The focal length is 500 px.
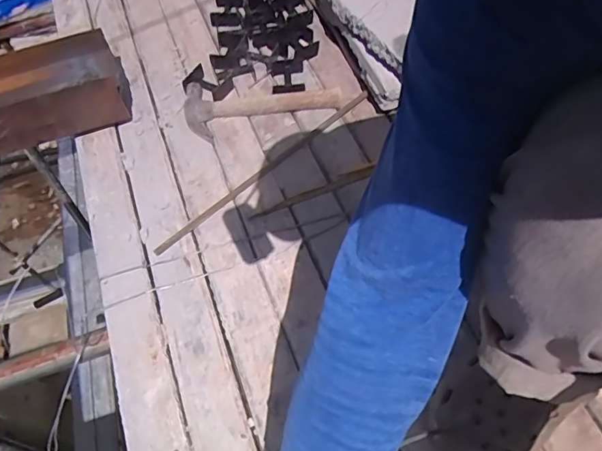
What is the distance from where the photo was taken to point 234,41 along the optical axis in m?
1.06

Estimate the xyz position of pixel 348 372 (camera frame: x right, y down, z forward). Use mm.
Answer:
(34, 109, 370)

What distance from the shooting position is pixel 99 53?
971 millimetres

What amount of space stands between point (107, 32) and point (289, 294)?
80.4cm

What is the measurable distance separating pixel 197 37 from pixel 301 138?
15.88 inches

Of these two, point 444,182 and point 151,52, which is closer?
point 444,182

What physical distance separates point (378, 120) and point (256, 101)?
23.2cm

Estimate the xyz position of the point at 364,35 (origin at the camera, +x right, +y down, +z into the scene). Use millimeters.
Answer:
(116, -351, 920)

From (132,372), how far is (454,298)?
0.49m

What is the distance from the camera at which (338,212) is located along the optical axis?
0.82m

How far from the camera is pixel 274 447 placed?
612 mm

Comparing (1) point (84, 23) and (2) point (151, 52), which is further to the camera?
(1) point (84, 23)

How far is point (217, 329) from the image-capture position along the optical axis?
70.7cm

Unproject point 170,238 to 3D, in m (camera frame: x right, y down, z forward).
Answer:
(-0.212, 0.021, 0.795)

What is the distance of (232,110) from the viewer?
0.94 meters

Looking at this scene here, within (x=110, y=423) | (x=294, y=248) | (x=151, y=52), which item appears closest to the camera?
(x=294, y=248)

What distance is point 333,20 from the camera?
40.46 inches

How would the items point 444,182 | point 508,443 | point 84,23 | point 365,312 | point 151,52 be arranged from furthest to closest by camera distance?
point 84,23
point 151,52
point 508,443
point 365,312
point 444,182

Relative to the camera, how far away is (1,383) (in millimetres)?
820

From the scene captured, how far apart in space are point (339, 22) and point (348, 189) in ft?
1.22

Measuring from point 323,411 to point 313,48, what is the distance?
82.9 cm

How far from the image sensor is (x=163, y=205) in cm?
83.0

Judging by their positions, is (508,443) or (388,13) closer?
(508,443)
